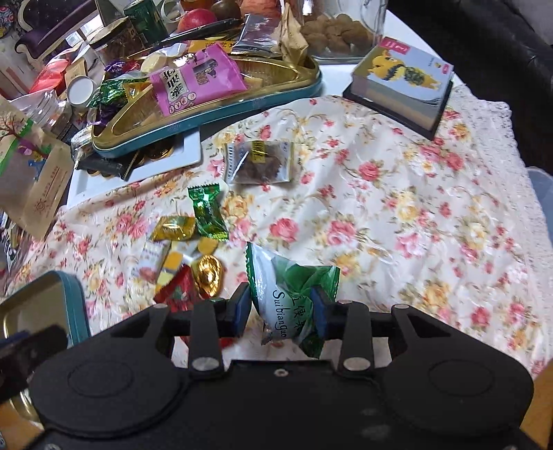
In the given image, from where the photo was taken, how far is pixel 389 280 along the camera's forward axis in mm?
212

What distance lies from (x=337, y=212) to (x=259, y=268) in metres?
0.129

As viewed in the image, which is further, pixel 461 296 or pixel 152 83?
pixel 152 83

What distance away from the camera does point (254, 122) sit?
26.4cm

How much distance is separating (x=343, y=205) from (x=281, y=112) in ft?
0.400

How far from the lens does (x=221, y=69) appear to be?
24.6 cm

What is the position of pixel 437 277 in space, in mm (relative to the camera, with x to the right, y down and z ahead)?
(143, 46, 207)

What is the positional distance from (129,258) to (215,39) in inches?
11.81

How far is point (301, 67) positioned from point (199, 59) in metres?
0.119

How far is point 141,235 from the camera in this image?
24.7cm

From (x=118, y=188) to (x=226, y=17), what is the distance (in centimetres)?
35.3

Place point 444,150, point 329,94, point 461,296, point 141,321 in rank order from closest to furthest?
1. point 141,321
2. point 461,296
3. point 444,150
4. point 329,94

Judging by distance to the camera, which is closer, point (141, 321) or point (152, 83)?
point (141, 321)

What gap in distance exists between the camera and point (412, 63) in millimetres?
254

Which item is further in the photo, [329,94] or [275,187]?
[329,94]

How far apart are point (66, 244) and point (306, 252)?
1.057 feet

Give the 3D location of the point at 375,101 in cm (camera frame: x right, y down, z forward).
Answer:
(11.2, -15.2, 27.2)

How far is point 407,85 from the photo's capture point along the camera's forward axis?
0.240 meters

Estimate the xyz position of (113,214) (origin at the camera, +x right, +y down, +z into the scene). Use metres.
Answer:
(-0.213, -0.017, 0.273)

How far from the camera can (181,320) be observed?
0.280 ft

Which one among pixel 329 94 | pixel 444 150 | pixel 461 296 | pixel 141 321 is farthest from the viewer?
pixel 329 94

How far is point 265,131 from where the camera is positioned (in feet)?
0.871

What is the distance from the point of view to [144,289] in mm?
230
